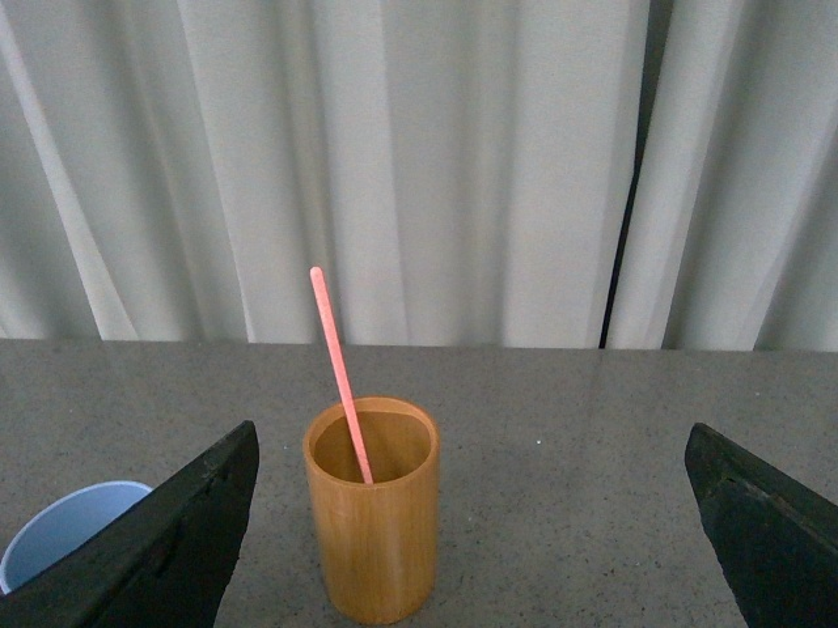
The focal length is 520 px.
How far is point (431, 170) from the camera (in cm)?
53.2
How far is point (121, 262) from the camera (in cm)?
59.2
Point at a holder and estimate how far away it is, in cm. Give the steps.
Location: (375, 517)
Edges: (313, 510), (436, 510)
Size in the image = 436 - 313 = 123 px
True size ≈ 7.2 cm
Distance from the camera = focal length · true size / size in the image = 520 · 7.2 / 123 = 30.4 cm
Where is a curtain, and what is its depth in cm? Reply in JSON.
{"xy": [631, 196], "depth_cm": 55.8}
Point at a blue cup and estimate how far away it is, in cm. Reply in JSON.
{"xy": [59, 530], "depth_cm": 29.7}
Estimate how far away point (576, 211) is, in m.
0.541
